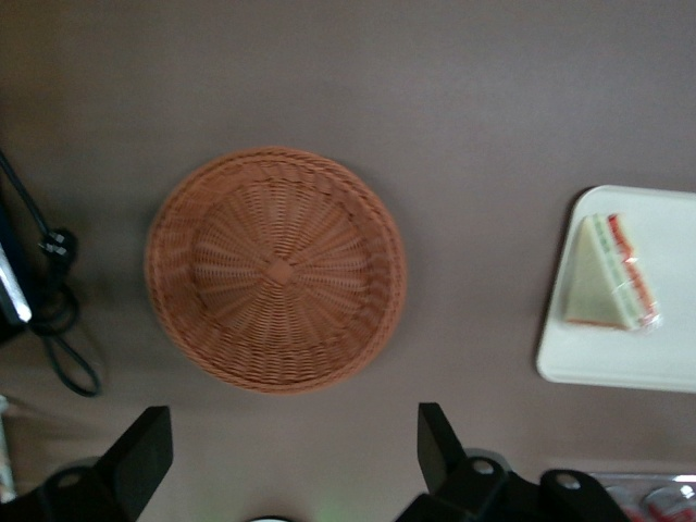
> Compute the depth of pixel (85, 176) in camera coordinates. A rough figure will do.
50 centimetres
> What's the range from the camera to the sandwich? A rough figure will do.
50 centimetres
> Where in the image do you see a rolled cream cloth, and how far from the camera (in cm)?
I can't see the rolled cream cloth here.
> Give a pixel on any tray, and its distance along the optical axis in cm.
(620, 364), 57 centimetres
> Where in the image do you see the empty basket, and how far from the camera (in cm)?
(276, 270), 52 centimetres
